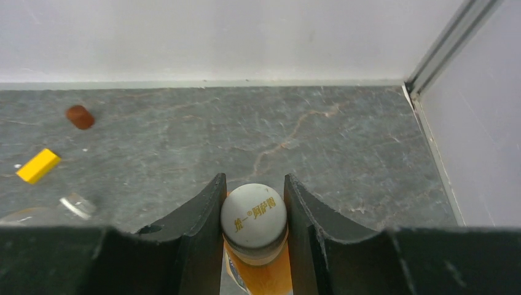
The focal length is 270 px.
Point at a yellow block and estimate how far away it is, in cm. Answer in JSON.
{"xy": [35, 169], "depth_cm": 38.2}
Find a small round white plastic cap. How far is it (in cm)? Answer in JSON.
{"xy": [254, 213], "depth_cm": 11.4}
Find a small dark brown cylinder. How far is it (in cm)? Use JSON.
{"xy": [78, 115], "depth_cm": 41.0}
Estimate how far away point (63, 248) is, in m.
0.03
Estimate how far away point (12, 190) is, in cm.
38.1
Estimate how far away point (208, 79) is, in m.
0.48
